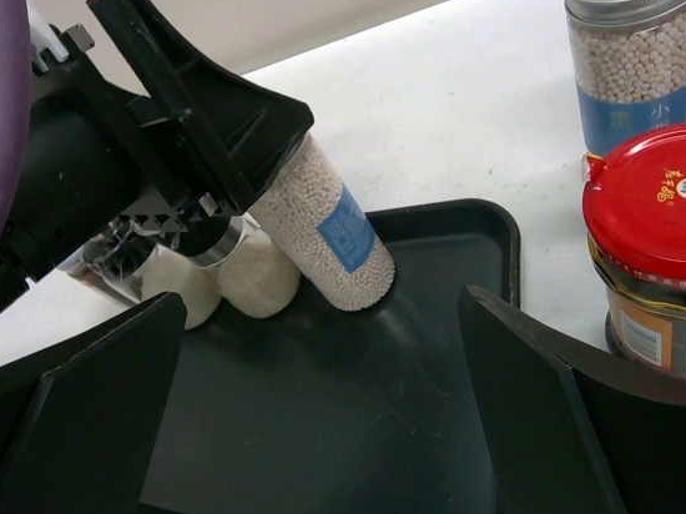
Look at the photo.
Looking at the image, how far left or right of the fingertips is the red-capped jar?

Right 0.115 m.

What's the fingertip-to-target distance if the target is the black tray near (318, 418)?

0.208 m.

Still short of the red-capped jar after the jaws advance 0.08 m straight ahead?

Nope.

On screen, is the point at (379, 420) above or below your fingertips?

Below.

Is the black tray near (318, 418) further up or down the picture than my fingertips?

Down.

